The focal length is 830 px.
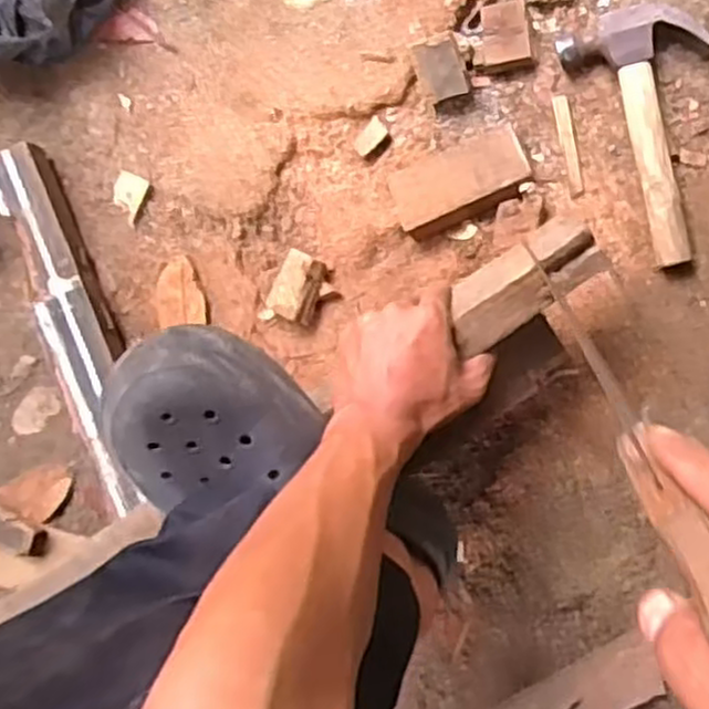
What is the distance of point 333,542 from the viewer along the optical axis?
1.286 ft

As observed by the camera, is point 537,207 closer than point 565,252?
No

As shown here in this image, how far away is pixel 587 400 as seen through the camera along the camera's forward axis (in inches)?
27.27

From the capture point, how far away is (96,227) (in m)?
0.806

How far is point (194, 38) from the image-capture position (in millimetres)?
770

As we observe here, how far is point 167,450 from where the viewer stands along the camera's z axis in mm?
530

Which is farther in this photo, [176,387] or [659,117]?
[659,117]

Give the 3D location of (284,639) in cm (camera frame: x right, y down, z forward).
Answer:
(-2.3, 10.3, 32.6)

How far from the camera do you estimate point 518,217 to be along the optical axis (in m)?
0.687

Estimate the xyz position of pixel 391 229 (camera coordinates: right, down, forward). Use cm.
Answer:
(3.4, -11.3, 74.0)

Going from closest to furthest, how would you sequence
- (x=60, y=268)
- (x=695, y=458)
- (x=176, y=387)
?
(x=695, y=458), (x=176, y=387), (x=60, y=268)

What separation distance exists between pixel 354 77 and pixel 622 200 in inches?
10.28

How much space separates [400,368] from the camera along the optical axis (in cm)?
54.7

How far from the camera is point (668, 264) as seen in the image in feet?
2.153

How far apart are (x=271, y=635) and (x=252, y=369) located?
235 mm

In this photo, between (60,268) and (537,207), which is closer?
(537,207)

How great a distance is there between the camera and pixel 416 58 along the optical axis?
0.697 meters

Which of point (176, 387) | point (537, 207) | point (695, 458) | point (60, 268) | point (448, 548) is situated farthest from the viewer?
point (60, 268)

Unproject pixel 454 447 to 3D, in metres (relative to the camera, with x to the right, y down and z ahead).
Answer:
(0.088, 0.078, 0.725)

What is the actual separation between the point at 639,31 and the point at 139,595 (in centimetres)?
54.1

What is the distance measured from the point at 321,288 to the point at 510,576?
0.297 metres

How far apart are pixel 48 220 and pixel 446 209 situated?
13.61 inches

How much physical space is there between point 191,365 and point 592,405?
1.132 feet
